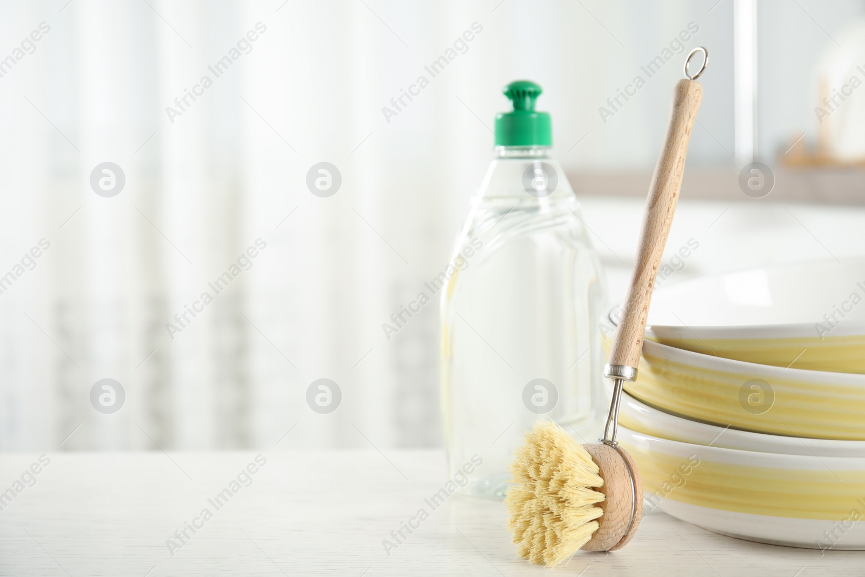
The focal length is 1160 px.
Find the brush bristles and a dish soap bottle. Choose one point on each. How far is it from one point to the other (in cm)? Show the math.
Brush bristles: at (552, 496), depth ≈ 50.1 cm
Dish soap bottle: at (521, 309), depth ≈ 63.8 cm
Gap across the image ≈ 7.8 cm
Depth gap = 63.8 - 50.1 = 13.7 cm
Straight-line distance = √(gap across the image² + depth gap²) = √(7.8² + 13.7²) = 15.8 cm
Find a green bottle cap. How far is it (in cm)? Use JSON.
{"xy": [523, 118], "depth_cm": 60.3}
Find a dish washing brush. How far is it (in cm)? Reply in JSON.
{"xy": [605, 471], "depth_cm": 50.2}
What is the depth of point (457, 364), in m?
0.62
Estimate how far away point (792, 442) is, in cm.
48.9
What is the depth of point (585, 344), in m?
0.62
